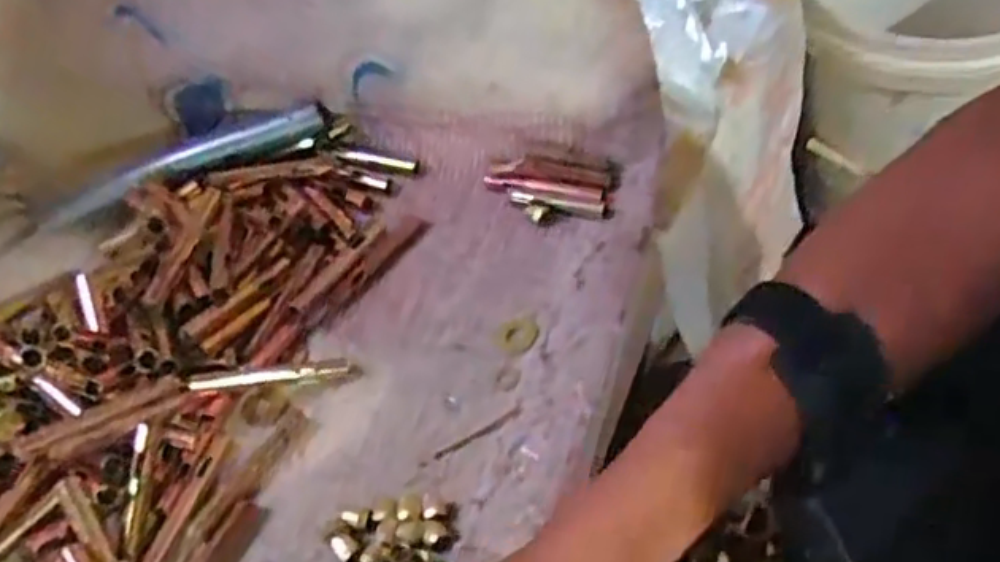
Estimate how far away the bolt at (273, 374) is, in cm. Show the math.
Edges: (185, 383), (362, 368)
True span ≈ 9.8 cm
Span in the image = √((362 − 185)² + (383 − 368)²) = 178 px
Focal length ≈ 890 px
Depth = focal length × true span ÷ span in the image = 890 × 9.8 ÷ 178 = 49.0 cm
